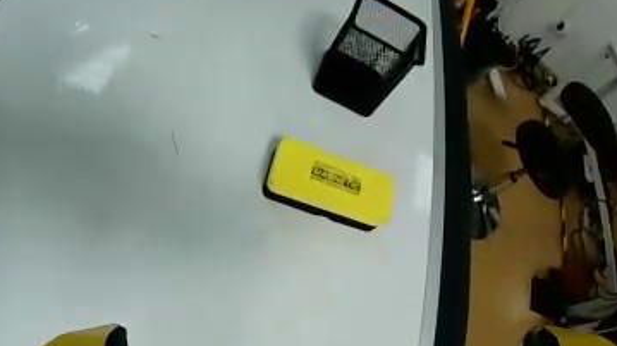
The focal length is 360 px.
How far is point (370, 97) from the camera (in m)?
0.362
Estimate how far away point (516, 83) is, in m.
2.254
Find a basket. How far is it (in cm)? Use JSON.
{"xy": [378, 43], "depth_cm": 30.0}
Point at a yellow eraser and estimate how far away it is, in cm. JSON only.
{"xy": [325, 185], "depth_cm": 29.9}
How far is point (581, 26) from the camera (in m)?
2.187
